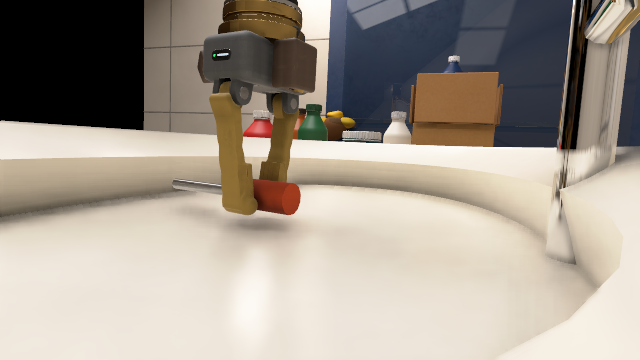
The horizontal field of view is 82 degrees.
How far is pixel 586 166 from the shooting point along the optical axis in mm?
228

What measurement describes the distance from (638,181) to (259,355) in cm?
17.9

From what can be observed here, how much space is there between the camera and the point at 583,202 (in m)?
0.190

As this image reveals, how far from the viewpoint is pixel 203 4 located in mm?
2087

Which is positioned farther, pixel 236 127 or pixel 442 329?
pixel 236 127

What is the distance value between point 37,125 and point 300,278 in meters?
0.312

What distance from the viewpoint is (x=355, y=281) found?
18.7 centimetres

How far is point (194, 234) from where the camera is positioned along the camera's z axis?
0.868 feet

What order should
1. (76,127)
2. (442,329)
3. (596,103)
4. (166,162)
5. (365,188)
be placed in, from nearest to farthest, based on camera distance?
(442,329) < (596,103) < (76,127) < (166,162) < (365,188)

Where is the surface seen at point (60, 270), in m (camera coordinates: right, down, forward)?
(-0.128, 0.045, 0.183)

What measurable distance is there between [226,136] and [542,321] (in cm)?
22.4

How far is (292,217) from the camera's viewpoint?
0.343m

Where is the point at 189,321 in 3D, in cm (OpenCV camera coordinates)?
(-4.9, 5.3, 13.8)

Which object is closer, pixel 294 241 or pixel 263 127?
pixel 294 241

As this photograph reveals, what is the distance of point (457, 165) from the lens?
49.6cm

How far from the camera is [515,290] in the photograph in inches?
7.27

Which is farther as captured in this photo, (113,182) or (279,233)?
(113,182)

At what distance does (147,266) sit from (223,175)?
108mm

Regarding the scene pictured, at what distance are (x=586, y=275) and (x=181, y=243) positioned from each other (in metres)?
0.245

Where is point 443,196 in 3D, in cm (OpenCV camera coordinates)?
(17.8, 2.4, 53.5)

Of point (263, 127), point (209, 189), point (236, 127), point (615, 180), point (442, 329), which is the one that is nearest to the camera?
point (442, 329)

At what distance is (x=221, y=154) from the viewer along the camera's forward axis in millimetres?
286
